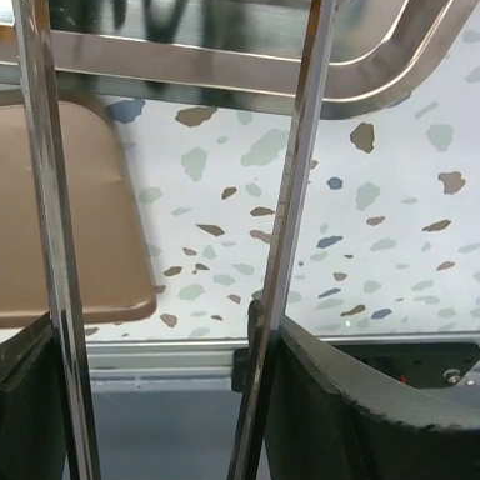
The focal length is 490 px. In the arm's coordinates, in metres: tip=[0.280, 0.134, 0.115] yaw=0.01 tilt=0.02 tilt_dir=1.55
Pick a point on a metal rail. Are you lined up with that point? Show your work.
Metal rail: at (248, 448)
Spot straight below the gripper: (167, 107)
Offset right in the image ≈ 0.021 m
Offset up in the image ≈ 0.000 m
Image right, in the arm's axes = (cos(yaw), sin(yaw)) = (cos(0.01), sin(0.01)) = (1.000, 0.010)
Image up, in the arm's axes = (-sin(yaw), cos(yaw)) = (-0.010, 1.000)
Move = offset right × image right + offset up × image up = 0.021 × (1.000, 0.010) + 0.000 × (-0.010, 1.000) = (0.021, 0.000) m
Goal = tip + move = (0.280, 0.134) + (0.021, 0.000) = (0.301, 0.134) m
Distance to move = √(0.021² + 0.000²) = 0.021 m
Lined up (within 0.02 m)? 0.021 ≥ 0.02, so no
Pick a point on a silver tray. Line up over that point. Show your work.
Silver tray: at (198, 25)
Spot straight below the gripper: (167, 107)
Offset right in the image ≈ 0.012 m
Offset up in the image ≈ 0.039 m
Image right, in the arm's axes = (cos(yaw), sin(yaw)) = (cos(0.01), sin(0.01)) = (1.000, 0.010)
Image up, in the arm's axes = (-sin(yaw), cos(yaw)) = (-0.010, 1.000)
Move = offset right × image right + offset up × image up = 0.012 × (1.000, 0.010) + 0.039 × (-0.010, 1.000) = (0.012, 0.039) m
Goal = tip + move = (0.280, 0.134) + (0.012, 0.039) = (0.292, 0.173) m
Distance to move = √(0.012² + 0.039²) = 0.041 m
Lined up before moving (within 0.02 m)? 0.041 ≥ 0.02, so no
